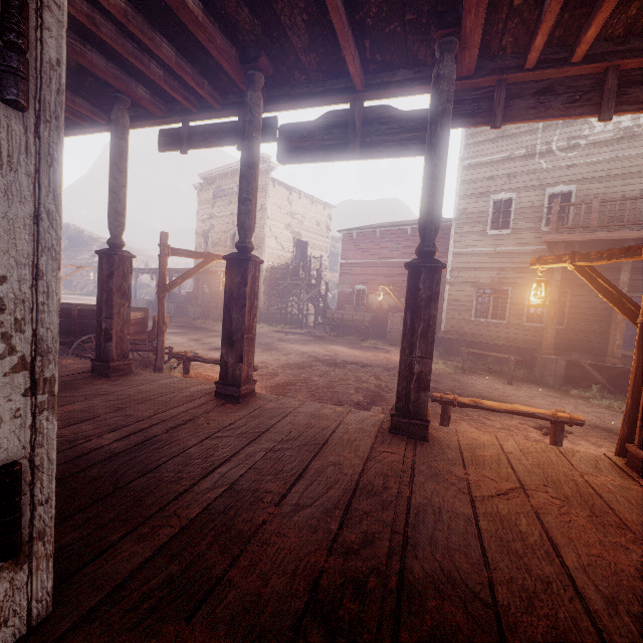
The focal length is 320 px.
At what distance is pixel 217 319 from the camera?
22016 mm

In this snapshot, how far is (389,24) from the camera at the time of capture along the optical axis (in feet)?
9.87

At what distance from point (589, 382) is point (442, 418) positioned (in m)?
8.02

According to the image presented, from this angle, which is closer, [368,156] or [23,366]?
[23,366]

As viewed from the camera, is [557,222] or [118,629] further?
[557,222]

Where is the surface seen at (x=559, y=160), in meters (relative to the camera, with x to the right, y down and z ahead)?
(9.37, -6.36, 12.67)

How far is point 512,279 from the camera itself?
13.7m

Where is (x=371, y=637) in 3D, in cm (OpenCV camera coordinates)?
(18, 116, 118)

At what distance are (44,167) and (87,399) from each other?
3065 millimetres

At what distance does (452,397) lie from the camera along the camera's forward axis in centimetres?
494

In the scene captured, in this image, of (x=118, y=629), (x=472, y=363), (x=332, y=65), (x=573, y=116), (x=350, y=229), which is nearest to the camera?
(x=118, y=629)

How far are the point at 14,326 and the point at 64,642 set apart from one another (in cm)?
108

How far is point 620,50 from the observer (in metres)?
2.95

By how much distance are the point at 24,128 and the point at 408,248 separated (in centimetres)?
2002

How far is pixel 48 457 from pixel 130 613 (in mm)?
669

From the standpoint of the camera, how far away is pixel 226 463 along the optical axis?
7.51 feet

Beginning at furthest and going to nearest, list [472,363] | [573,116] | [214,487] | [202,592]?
[472,363], [573,116], [214,487], [202,592]

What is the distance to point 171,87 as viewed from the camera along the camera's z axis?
395 centimetres

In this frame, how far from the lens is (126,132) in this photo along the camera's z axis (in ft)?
13.8

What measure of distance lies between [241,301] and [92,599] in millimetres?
2686

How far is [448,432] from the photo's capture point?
3246 millimetres

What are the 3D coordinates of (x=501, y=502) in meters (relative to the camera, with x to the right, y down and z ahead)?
(1.17, 1.18, 2.08)

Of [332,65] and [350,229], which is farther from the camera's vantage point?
[350,229]
